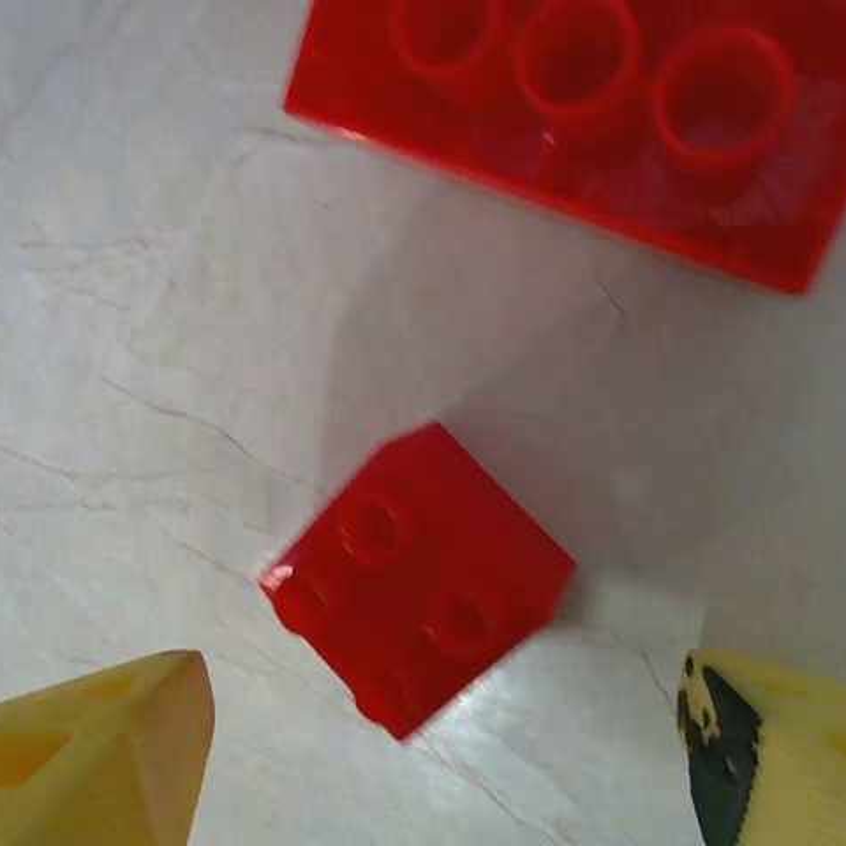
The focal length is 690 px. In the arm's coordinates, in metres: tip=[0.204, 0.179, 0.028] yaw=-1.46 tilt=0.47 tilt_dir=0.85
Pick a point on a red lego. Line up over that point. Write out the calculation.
Red lego: at (423, 573)
Where the gripper would land: (443, 686)
Error right in the picture ≈ -0.001 m
Error up in the picture ≈ 0.016 m
Picture right, in the arm's axes = (cos(yaw), sin(yaw)) = (cos(-1.46), sin(-1.46)) = (0.111, -0.994)
Picture up, in the arm's axes = (-sin(yaw), cos(yaw)) = (0.994, 0.111)
Move = error right · picture right + error up · picture up = -0.001 · (0.111, -0.994) + 0.016 · (0.994, 0.111) = (0.016, 0.003) m
New position = tip + move = (0.204, 0.179) + (0.016, 0.003) = (0.220, 0.182) m
Length of the move = √(0.016² + 0.003²) = 0.016 m
Lined up before moving (within 0.02 m)? 0.016 < 0.02, so yes
